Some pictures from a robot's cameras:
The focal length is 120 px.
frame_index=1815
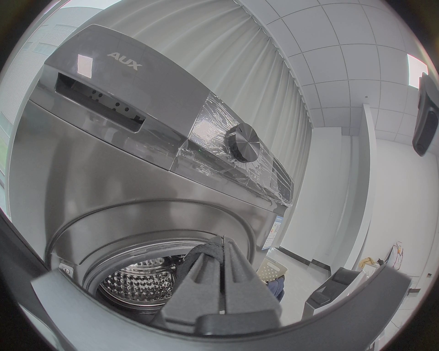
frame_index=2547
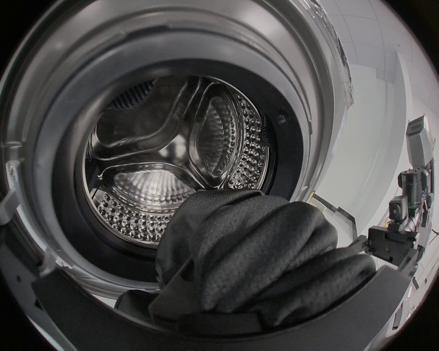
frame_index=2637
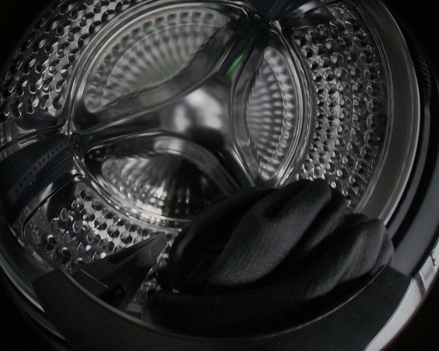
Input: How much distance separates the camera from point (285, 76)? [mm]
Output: 182
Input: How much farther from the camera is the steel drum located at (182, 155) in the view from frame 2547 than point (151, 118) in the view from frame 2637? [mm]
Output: 208
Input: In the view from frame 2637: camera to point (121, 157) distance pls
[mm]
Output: 165
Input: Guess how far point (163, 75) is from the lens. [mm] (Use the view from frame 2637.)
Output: 126
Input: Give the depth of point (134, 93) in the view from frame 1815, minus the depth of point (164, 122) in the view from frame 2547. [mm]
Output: -203
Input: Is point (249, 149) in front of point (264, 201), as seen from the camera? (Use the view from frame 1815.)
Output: Yes.
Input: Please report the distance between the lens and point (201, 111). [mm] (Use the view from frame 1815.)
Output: 132
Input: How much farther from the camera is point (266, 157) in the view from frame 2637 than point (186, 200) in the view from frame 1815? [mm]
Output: 110
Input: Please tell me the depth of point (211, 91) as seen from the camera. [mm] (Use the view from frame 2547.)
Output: 313
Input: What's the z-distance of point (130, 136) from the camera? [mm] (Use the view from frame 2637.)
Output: 153
